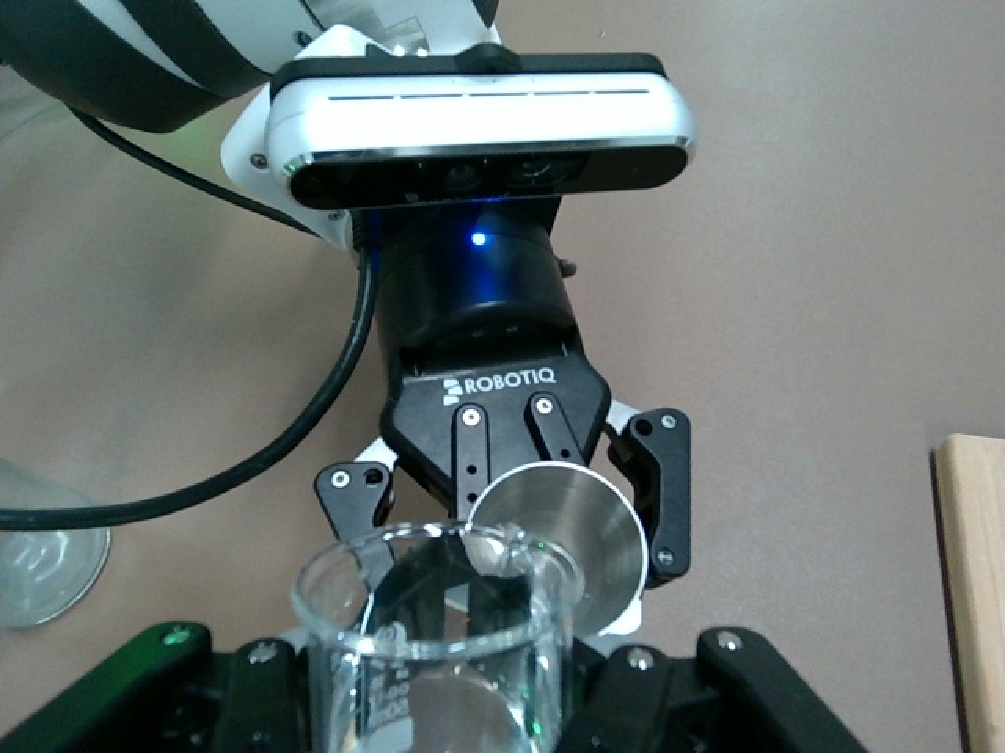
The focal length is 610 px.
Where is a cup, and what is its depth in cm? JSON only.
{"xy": [442, 683], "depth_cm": 10.6}
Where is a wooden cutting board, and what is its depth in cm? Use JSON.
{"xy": [968, 461], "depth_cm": 28.5}
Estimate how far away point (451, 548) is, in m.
0.14
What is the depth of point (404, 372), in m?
0.17
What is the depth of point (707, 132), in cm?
44.5
